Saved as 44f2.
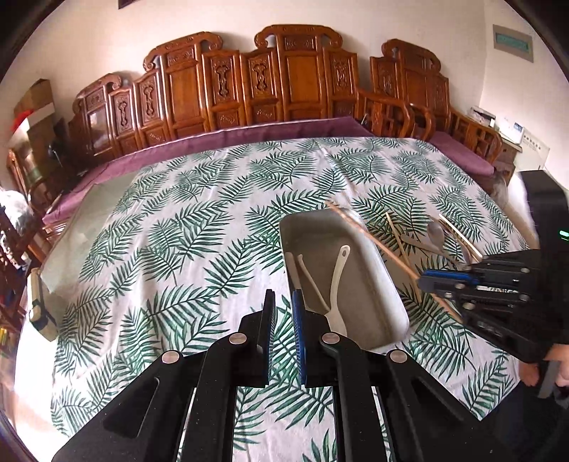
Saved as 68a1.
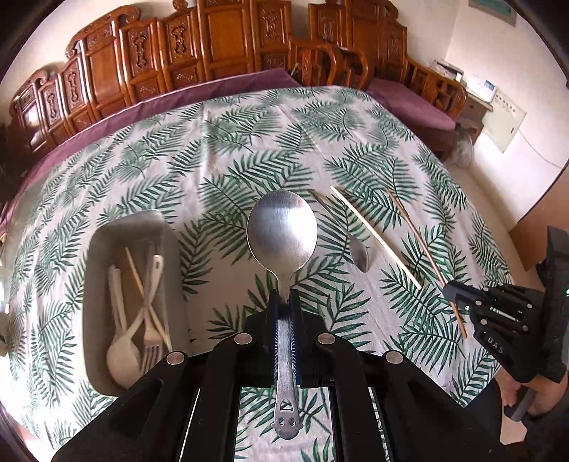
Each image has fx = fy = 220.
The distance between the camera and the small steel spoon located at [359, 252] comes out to eleven inches.
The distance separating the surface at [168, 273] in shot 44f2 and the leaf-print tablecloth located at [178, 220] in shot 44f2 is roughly five inches.
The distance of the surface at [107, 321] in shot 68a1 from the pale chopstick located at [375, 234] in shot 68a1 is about fifteen inches.
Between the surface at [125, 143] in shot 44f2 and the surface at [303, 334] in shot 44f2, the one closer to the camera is the surface at [303, 334] in shot 44f2.
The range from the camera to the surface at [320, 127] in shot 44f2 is forty-one inches.
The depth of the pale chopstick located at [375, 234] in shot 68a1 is eleven inches.
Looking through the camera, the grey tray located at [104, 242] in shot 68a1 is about nine inches away.
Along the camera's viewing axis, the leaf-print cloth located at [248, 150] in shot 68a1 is fourteen inches out.
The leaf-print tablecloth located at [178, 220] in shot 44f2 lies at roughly sixteen inches from the camera.
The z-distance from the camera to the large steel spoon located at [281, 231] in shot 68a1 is five inches.
